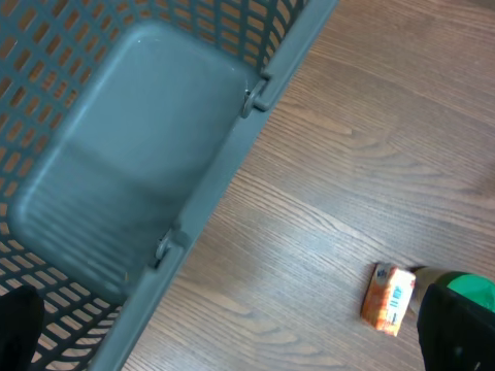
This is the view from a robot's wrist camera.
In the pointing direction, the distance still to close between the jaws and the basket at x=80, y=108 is 399mm.
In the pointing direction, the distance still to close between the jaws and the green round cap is 198mm.
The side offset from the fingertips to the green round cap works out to 263mm right.
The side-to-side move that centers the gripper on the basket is 198mm left.
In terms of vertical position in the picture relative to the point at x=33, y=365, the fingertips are further up.
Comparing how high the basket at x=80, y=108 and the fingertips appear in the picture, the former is higher.
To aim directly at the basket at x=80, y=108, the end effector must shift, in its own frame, down.
